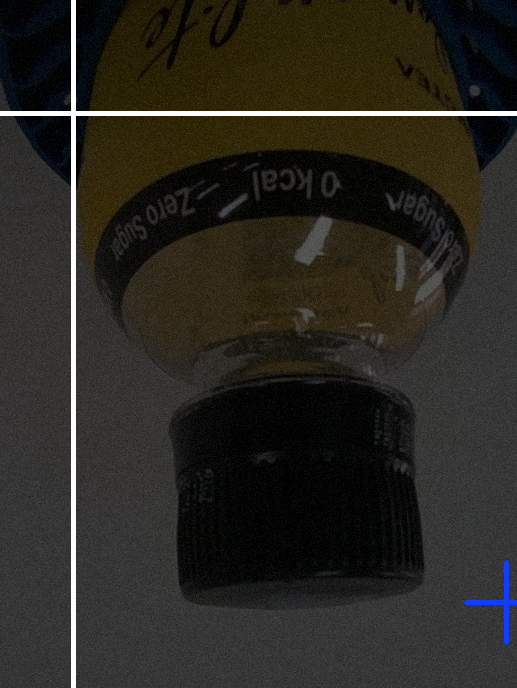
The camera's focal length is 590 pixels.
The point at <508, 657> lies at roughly 245 millimeters from the camera.
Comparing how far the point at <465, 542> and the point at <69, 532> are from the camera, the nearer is the point at <69, 532>.
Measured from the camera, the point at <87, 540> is 188 millimeters away.
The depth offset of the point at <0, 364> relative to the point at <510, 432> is -111 millimeters.
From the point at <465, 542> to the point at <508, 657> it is 52 millimeters.
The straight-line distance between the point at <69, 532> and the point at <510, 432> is 233 millimeters.
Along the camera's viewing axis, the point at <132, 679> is 176 millimeters out.
